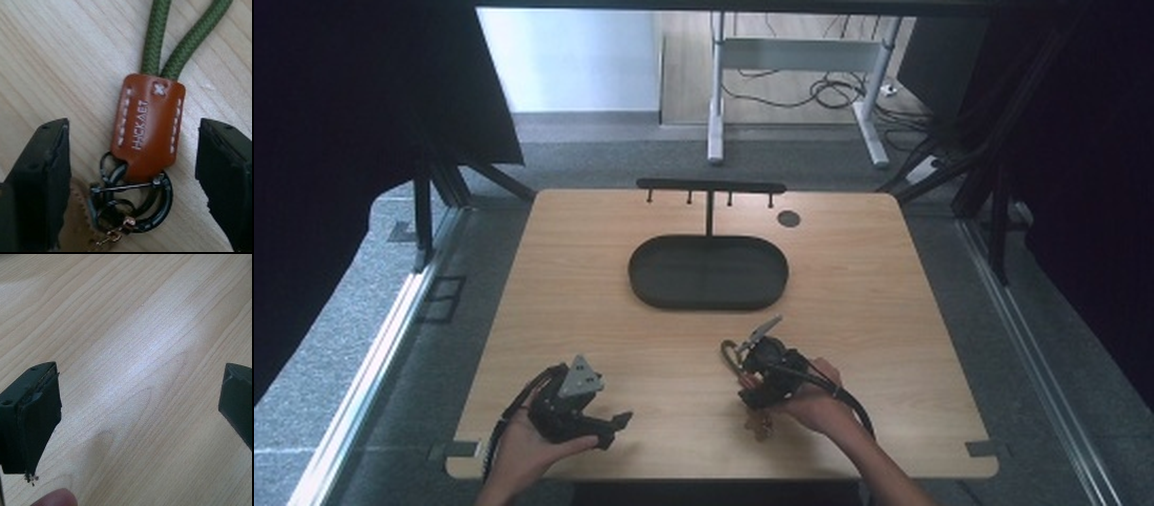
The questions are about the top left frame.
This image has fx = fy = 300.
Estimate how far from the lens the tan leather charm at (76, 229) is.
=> 113 mm
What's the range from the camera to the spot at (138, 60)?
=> 124 mm
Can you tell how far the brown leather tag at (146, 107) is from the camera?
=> 110 mm
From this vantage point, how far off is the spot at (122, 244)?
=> 118 mm
